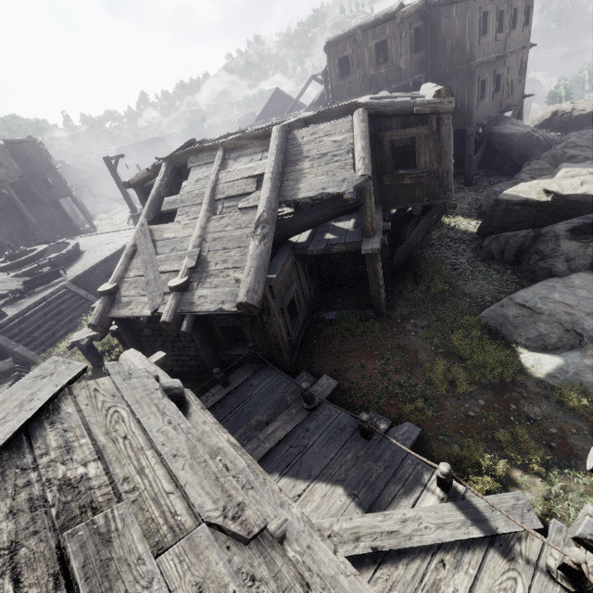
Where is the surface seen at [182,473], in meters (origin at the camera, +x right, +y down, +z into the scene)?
(-0.99, 1.53, 2.56)

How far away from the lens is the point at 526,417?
600 centimetres

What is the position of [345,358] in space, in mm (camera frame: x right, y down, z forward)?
(1391, 1762, 8477)

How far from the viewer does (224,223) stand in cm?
827

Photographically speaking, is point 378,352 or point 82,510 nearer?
point 82,510

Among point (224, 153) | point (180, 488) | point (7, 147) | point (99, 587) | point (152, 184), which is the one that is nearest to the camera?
point (99, 587)

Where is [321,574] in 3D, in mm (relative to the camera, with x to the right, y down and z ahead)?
(179, 2029, 2160)

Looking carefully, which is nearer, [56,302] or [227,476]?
[227,476]

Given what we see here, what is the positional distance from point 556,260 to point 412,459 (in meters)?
7.56

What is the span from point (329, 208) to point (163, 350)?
259 inches

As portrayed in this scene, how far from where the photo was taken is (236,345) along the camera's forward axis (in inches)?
346

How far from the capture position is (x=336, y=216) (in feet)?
26.4

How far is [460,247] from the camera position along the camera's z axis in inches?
471

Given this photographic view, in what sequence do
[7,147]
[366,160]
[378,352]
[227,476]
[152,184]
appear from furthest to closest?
[7,147]
[152,184]
[378,352]
[366,160]
[227,476]

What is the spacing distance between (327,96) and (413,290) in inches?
671

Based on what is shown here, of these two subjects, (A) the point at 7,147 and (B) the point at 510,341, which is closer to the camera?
(B) the point at 510,341

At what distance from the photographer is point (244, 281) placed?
667 centimetres

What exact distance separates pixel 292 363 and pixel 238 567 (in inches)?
255

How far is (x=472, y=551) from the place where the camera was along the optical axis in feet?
14.1

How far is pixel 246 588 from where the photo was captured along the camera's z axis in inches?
78.7

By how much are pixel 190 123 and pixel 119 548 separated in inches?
3758

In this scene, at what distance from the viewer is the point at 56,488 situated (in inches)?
86.9

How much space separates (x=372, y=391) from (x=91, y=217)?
41.0m
